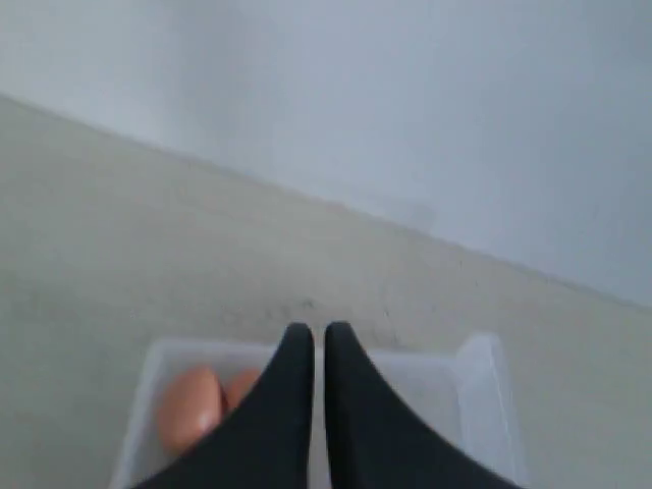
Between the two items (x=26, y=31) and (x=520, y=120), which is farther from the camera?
(x=26, y=31)

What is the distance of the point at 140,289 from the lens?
0.41 metres

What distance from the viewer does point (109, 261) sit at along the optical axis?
1.390 feet

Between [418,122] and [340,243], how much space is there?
136mm

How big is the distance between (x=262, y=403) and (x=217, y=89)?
0.39 meters

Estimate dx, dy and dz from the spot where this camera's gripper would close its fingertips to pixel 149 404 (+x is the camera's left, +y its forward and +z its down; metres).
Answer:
(0.122, 0.233, 0.095)

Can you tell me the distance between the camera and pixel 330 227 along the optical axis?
1.568 ft

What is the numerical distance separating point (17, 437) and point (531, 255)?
16.95 inches

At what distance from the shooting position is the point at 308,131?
44.0 cm

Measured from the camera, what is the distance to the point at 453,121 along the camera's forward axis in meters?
0.38

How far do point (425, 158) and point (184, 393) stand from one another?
256mm

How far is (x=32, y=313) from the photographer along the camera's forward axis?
1.264 ft

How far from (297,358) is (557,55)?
298 millimetres

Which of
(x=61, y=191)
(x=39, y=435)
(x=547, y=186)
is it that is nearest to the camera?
(x=39, y=435)

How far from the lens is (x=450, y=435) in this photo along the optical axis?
1.206 ft

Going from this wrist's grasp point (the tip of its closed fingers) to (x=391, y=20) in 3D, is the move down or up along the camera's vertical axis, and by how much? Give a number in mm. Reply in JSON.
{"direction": "up", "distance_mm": 167}

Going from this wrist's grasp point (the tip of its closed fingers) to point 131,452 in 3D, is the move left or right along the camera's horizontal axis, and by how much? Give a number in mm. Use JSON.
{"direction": "left", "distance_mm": 126}

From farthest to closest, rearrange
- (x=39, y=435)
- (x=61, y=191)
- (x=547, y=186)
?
(x=61, y=191)
(x=547, y=186)
(x=39, y=435)

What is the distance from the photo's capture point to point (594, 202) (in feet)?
1.31

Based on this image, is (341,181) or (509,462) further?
(341,181)

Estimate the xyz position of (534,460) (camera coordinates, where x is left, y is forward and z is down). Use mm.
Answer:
(-150, 364, 171)

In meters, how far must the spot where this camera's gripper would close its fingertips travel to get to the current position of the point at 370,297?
0.32

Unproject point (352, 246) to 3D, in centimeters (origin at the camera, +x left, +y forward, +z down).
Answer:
(-2.7, 46.8, 2.2)

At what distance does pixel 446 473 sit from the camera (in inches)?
2.52

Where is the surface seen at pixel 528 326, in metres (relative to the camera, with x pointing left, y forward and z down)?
(-0.175, 0.433, 0.089)

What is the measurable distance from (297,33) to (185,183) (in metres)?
0.20

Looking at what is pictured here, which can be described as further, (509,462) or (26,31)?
(26,31)
